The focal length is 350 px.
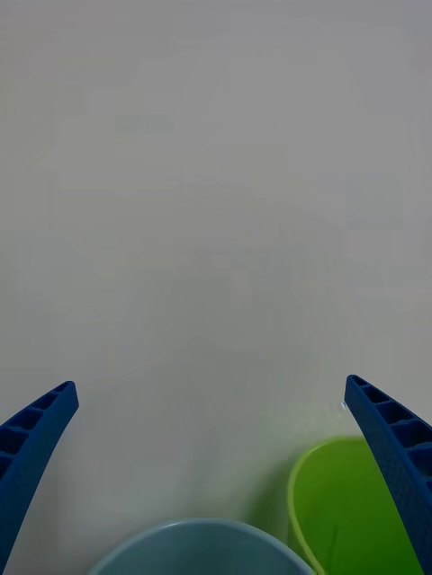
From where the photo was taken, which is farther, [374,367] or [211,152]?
[374,367]

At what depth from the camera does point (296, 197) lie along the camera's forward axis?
0.258m

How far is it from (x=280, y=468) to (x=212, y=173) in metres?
0.251

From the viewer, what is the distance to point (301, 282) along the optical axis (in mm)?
267

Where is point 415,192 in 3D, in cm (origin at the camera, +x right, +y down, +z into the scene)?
(17.7, -8.5, 31.0)

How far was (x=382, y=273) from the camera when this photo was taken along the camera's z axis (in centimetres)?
31.7

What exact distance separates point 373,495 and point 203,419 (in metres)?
0.213

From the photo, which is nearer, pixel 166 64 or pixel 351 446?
pixel 166 64

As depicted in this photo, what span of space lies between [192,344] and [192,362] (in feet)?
0.040

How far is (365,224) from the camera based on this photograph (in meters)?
0.288

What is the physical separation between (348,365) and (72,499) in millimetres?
246

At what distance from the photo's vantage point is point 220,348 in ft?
0.796

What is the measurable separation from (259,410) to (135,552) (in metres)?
0.127

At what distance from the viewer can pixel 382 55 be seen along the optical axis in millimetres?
275

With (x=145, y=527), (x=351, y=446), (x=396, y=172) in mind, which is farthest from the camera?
(x=351, y=446)

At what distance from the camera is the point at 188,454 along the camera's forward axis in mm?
250

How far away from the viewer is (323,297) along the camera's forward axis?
28.3 cm

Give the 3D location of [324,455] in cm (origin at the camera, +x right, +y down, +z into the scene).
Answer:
(10.0, 15.1, 31.9)

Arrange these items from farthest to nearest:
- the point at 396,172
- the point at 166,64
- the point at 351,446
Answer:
the point at 351,446 → the point at 396,172 → the point at 166,64

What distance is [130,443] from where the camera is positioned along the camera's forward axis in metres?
0.222

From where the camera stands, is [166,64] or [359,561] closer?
[166,64]

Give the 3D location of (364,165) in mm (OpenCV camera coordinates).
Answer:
(120, -99, 281)

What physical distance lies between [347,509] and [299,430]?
108mm
